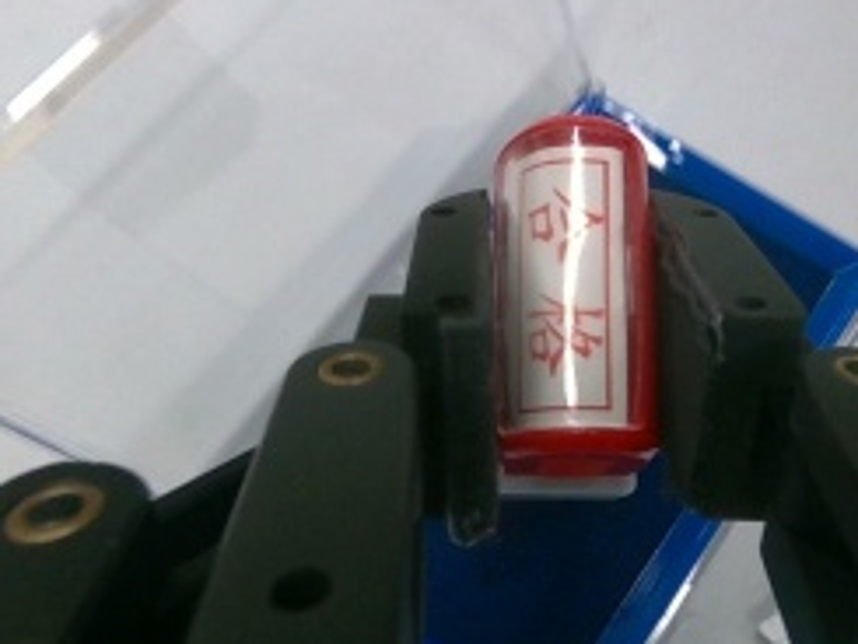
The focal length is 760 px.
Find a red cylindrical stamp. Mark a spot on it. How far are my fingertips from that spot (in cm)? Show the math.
Where the fingertips would meet: pixel (548, 296), depth ~ 10.8 cm
Red cylindrical stamp: pixel (572, 239), depth ~ 9.9 cm
Ahead = object depth - fingertip depth = 9.9 - 10.8 = -0.9 cm
Right of the fingertips ~ 0.3 cm
Down from the fingertips ~ -0.7 cm
Distance = sqrt(ahead**2 + right**2 + down**2) = sqrt((-0.9)**2 + 0.3**2 + (-0.7)**2) = 1.2 cm
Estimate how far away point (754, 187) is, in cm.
18.2
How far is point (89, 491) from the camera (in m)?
0.064
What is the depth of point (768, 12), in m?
0.216
